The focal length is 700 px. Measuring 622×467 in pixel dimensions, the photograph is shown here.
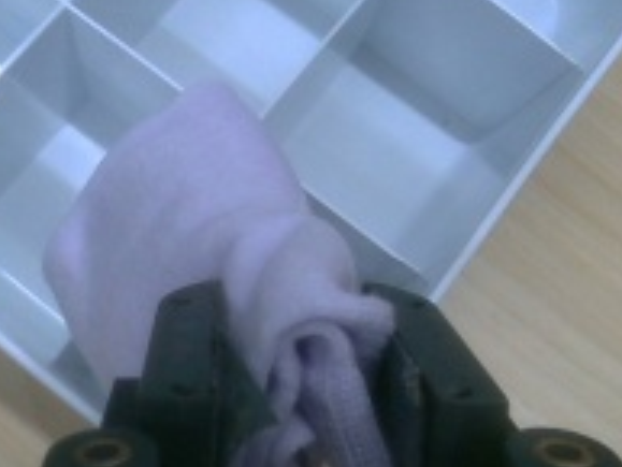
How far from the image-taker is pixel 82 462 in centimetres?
6.4

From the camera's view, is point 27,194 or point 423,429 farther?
point 27,194

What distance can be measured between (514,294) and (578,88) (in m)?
0.091

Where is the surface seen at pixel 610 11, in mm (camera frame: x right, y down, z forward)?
(91, -67, 233)

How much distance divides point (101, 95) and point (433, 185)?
118 millimetres

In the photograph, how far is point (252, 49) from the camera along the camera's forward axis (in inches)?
10.08

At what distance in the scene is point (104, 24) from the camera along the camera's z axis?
217 millimetres

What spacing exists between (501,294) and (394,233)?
43 mm

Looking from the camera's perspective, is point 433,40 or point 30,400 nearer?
point 30,400

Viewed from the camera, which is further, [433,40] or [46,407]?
[433,40]

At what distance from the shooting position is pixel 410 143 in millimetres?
258

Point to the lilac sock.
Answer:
(220, 230)

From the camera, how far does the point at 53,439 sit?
214 mm

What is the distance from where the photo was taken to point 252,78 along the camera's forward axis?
253 mm

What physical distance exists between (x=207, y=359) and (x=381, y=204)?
0.178 metres

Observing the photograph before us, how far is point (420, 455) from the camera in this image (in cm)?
7.5

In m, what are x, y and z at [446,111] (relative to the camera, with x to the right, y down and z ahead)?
(0.047, -0.043, 0.263)

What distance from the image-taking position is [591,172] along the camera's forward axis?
0.271 m
